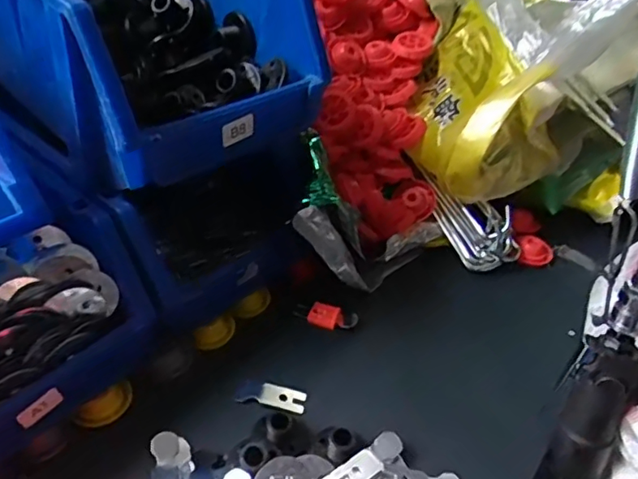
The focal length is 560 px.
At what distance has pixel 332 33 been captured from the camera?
2.152 feet

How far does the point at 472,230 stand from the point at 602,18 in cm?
25.5

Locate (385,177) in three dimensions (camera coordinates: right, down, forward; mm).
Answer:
(79, -73, 655)

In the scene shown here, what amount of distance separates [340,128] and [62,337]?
0.358 m

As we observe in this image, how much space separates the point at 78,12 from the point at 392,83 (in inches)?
16.13

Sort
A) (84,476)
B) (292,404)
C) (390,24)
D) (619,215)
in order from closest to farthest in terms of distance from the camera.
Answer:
(619,215) → (84,476) → (292,404) → (390,24)

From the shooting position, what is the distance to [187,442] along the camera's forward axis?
1.438ft

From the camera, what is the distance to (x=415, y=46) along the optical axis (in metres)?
0.661

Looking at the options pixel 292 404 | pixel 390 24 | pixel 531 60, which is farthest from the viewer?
pixel 390 24

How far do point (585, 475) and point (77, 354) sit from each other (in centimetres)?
41.0

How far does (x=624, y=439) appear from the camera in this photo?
1.387ft

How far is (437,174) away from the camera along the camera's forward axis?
610 mm

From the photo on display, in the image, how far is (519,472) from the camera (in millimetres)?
463

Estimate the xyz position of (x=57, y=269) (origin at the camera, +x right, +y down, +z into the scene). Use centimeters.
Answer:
(-19.5, 2.2, 41.6)

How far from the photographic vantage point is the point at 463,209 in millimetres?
647

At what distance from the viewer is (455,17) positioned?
691 millimetres

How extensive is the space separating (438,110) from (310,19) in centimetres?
21.7

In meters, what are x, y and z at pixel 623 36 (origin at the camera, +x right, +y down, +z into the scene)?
(0.305, -0.203, 0.559)

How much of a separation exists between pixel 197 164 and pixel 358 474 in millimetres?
261

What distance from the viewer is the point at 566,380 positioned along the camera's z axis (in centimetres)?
42.6

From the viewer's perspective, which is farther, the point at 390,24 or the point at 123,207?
the point at 390,24

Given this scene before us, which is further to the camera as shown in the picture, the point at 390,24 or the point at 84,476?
the point at 390,24

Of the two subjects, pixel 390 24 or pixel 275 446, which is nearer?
pixel 275 446
